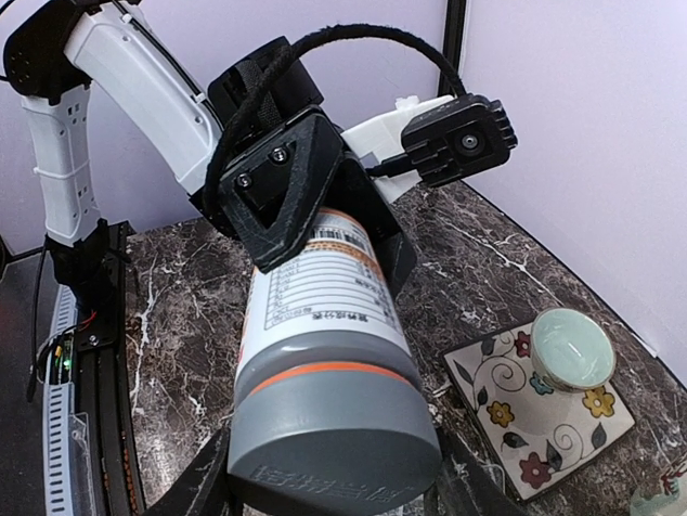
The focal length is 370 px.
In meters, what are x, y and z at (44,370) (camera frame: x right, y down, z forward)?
(-0.410, 0.155, 0.380)

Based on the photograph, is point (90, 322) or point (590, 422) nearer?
point (590, 422)

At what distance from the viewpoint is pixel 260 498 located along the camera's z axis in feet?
0.250

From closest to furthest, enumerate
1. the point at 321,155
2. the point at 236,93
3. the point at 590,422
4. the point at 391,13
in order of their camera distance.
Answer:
the point at 321,155, the point at 236,93, the point at 590,422, the point at 391,13

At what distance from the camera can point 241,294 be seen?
0.517 m

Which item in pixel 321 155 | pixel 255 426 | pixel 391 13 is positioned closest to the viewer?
pixel 255 426

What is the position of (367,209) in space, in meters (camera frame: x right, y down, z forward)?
(0.013, -0.025, 0.193)

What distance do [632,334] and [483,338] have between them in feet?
0.951

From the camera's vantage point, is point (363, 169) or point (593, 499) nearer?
point (363, 169)

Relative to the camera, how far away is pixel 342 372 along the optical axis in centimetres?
7.7

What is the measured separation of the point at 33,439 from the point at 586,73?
0.951m

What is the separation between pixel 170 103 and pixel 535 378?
0.488 m

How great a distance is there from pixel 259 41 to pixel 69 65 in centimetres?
39.5

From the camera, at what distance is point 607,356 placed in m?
0.363

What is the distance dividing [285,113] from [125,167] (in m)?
0.510

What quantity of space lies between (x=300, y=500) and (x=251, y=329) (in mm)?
49

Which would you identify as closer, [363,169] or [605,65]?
[363,169]

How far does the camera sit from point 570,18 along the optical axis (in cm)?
45.0

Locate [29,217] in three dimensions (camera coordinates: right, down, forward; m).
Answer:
(-0.605, -0.080, 0.536)

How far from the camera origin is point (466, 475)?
74 mm

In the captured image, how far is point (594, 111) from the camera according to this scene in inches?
18.85

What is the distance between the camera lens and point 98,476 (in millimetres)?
291

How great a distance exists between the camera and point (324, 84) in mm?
669
